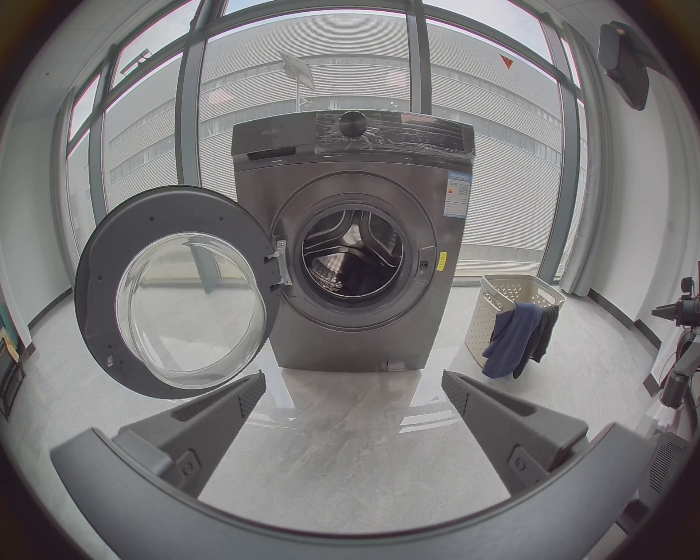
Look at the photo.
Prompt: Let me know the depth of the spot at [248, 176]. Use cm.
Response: 39.0

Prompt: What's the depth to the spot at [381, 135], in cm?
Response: 34.4

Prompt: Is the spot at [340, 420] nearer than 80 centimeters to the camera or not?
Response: yes

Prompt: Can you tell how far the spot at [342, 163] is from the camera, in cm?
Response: 37.8

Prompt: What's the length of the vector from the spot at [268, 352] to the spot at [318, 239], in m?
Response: 0.553

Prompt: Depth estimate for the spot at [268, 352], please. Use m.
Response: 0.794

